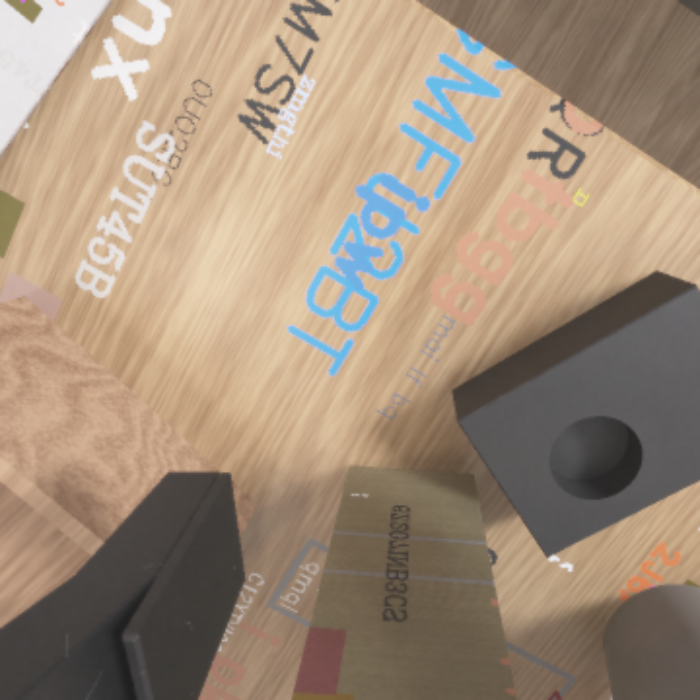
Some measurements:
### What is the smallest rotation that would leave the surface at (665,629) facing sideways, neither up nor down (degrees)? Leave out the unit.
9

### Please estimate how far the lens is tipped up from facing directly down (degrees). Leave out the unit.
17

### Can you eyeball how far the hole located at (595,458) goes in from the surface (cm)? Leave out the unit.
1

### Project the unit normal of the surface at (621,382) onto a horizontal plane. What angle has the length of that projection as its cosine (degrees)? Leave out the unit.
90

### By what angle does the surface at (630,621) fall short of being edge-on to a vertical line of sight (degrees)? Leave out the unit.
10

